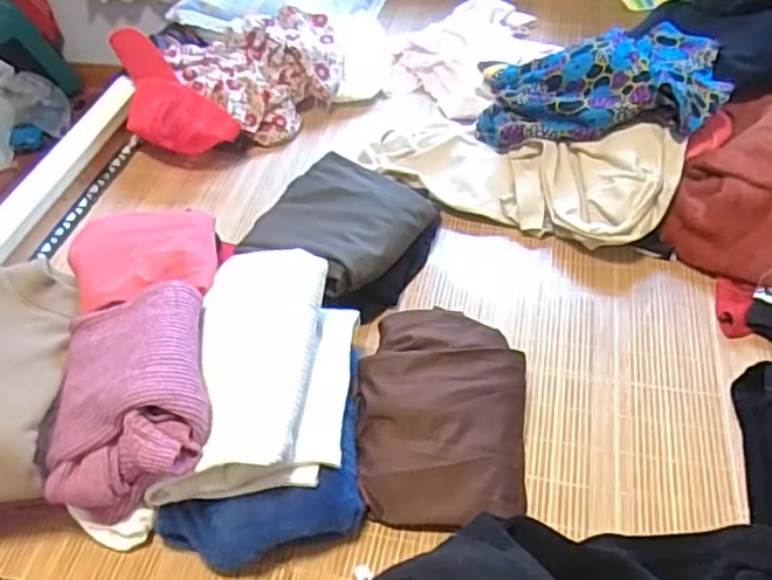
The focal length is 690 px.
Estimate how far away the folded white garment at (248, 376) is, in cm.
73.3
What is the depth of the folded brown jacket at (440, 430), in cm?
76.0
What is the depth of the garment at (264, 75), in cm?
125.2
